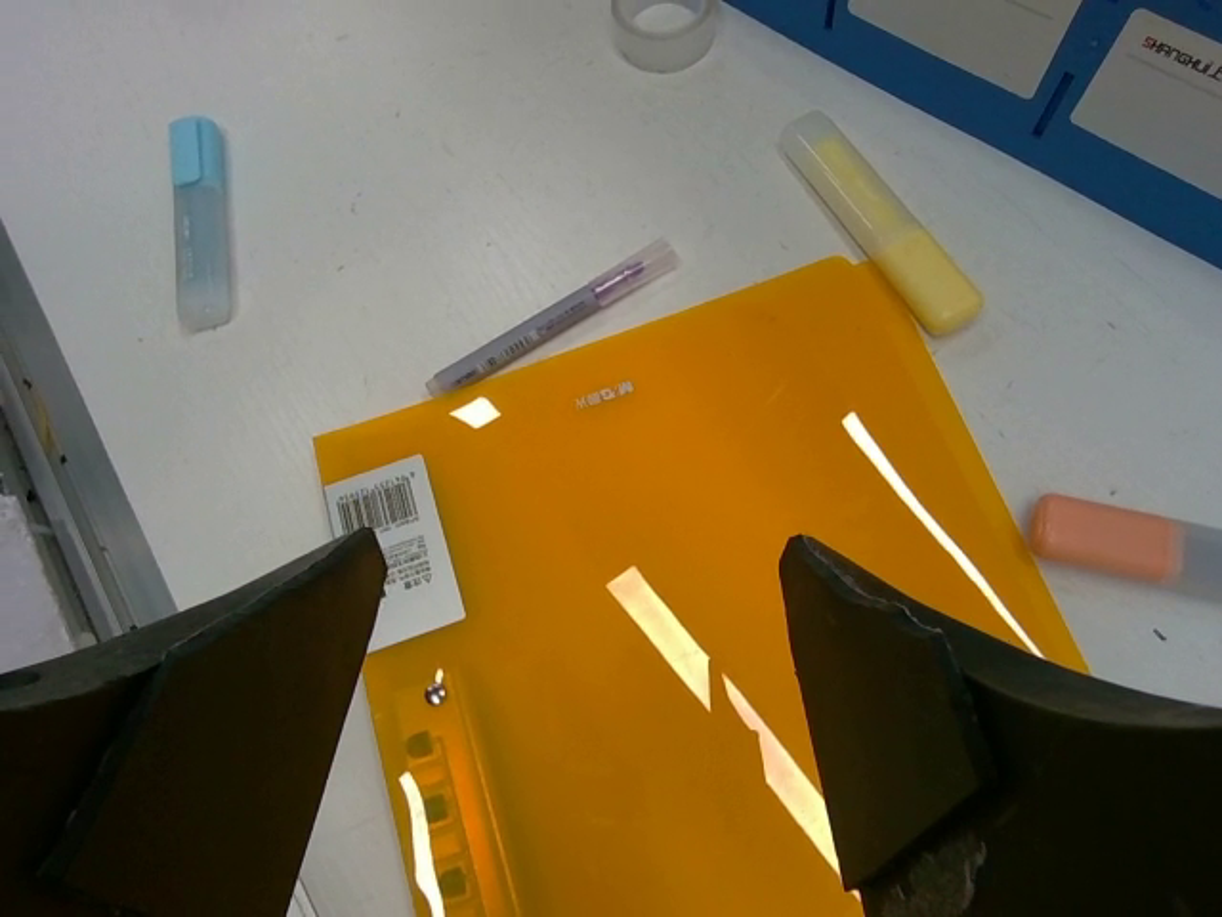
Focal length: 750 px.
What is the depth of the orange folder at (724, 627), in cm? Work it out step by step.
Real span ≈ 24.7 cm
Endpoints: (377, 748), (1016, 527)
Span in pixels = √((1016 − 377)² + (748 − 527)²) = 676 px
Depth = focal length × real span ÷ span in pixels = 750 × 24.7 ÷ 676 = 27.4 cm
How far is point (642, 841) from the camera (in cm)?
25.4
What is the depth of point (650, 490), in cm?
29.3
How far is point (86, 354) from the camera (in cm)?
35.6
